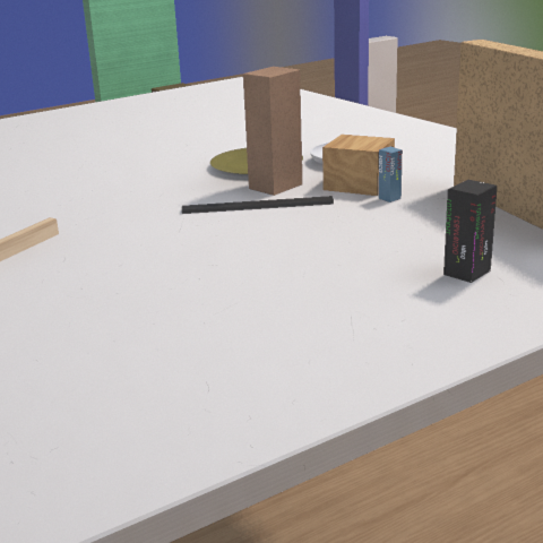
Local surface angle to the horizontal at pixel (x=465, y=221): 90 deg
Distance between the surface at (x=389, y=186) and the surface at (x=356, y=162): 5.6 cm
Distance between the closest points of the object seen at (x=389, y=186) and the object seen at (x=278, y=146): 11.4 cm
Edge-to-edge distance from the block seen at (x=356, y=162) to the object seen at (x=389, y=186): 0.9 cm
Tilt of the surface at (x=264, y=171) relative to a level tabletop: 90 deg
